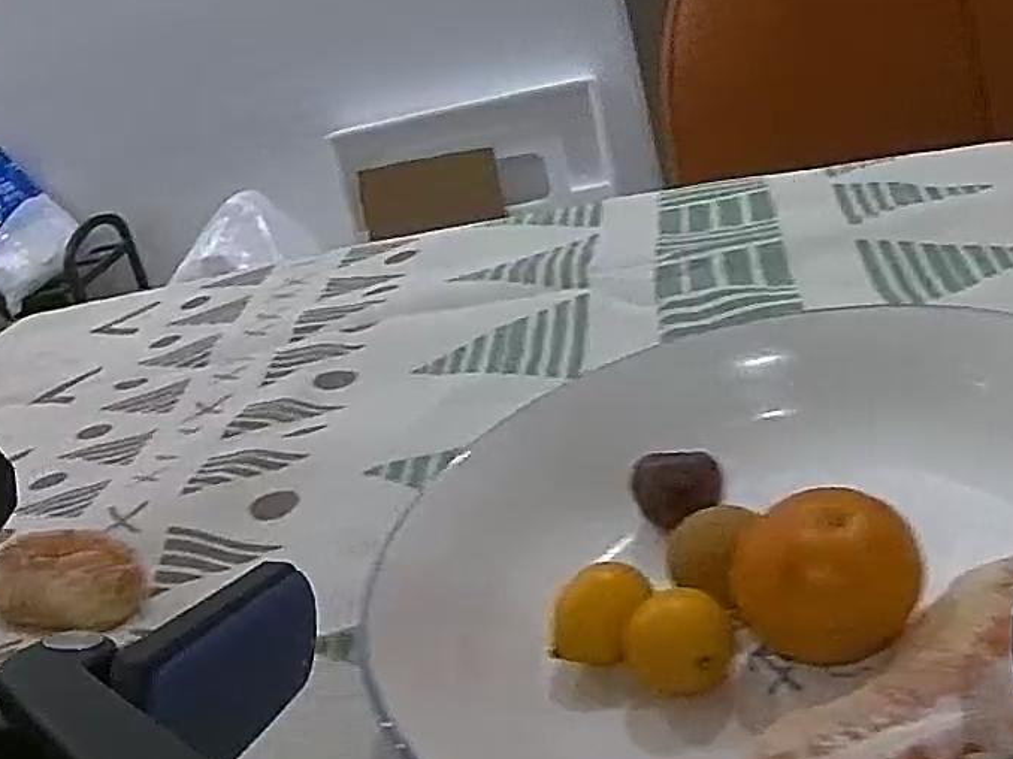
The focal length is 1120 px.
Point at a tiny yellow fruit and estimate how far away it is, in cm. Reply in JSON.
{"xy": [589, 613], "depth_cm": 25.6}
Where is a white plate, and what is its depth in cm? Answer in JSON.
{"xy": [1003, 431], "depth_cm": 29.0}
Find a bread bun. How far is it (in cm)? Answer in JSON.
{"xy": [57, 578], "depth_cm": 32.7}
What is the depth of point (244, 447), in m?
0.402
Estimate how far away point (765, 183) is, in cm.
56.5
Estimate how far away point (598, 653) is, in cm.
25.5
